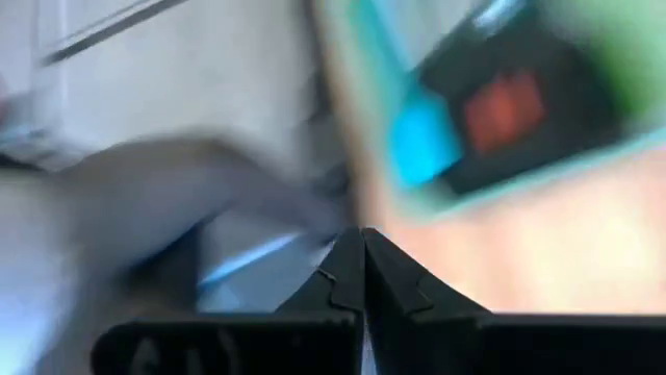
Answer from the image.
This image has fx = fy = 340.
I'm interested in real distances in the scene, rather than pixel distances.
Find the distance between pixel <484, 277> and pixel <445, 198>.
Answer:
65 millimetres
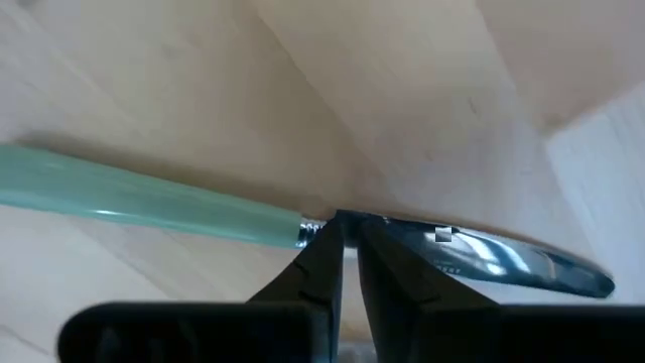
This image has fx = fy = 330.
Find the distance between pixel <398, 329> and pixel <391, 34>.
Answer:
69 millimetres
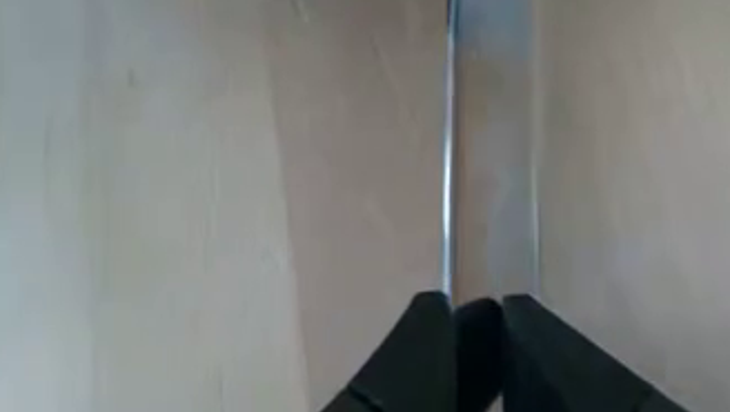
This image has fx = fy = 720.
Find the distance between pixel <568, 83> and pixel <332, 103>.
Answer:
38 millimetres
